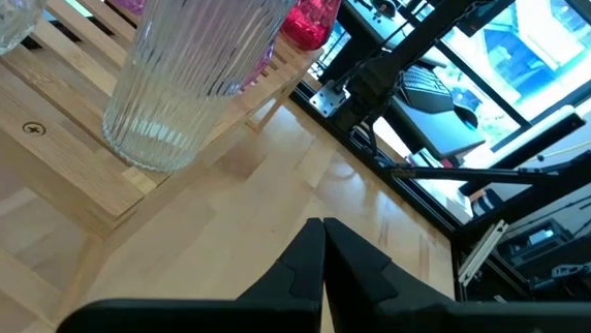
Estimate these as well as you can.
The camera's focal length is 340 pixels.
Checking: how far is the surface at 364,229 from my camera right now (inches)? The depth is 22.3 inches.
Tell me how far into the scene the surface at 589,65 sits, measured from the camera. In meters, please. 2.896 meters.
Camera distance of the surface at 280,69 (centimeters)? Approximately 34.5 centimeters.
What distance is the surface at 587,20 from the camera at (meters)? 2.818 meters from the camera.
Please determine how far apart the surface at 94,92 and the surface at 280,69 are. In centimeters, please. They're about 19.6 centimeters apart.
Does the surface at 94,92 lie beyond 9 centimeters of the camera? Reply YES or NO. YES
